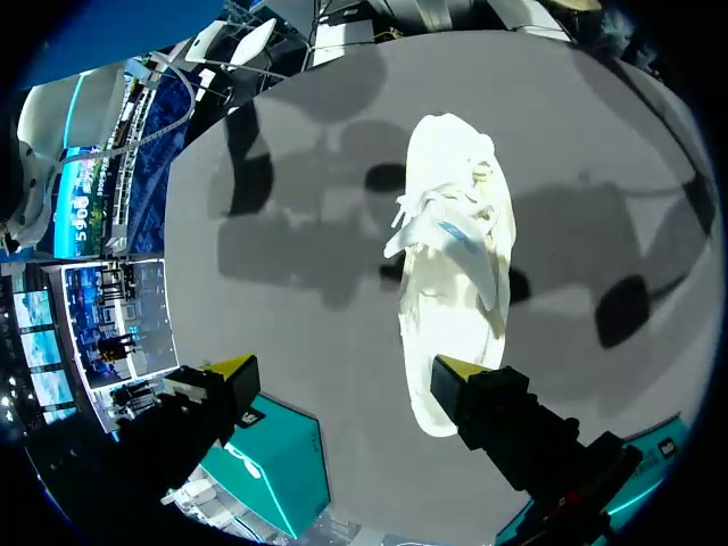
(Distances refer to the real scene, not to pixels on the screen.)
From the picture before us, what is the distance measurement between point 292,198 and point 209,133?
0.383 meters

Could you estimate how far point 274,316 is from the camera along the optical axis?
1.202 ft

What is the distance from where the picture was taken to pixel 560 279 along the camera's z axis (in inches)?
7.37

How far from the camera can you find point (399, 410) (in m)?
0.281

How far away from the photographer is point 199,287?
48.2 centimetres

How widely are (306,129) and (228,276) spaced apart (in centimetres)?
30.3

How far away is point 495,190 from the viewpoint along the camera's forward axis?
167 mm

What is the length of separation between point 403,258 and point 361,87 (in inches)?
9.88

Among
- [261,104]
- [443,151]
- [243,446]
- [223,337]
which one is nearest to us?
[443,151]

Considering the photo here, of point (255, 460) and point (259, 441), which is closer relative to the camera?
point (255, 460)

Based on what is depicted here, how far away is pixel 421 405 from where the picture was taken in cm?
16.0

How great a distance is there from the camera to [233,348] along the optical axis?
0.434 meters

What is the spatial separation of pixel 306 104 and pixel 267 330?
14.85 inches

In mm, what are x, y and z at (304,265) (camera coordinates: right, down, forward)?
(-73, -9, 330)

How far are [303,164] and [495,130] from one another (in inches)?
10.27

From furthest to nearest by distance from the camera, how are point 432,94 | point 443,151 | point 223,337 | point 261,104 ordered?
point 223,337, point 261,104, point 432,94, point 443,151

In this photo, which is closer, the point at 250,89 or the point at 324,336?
the point at 324,336

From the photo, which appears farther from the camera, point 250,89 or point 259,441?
point 250,89

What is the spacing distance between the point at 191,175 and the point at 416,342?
2.144 ft

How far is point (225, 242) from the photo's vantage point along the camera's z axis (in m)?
0.416

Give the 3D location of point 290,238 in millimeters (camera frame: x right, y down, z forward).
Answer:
(-96, -49, 338)

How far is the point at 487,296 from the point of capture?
0.140 m

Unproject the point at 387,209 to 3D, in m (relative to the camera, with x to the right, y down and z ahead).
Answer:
(0.035, -0.072, 0.270)
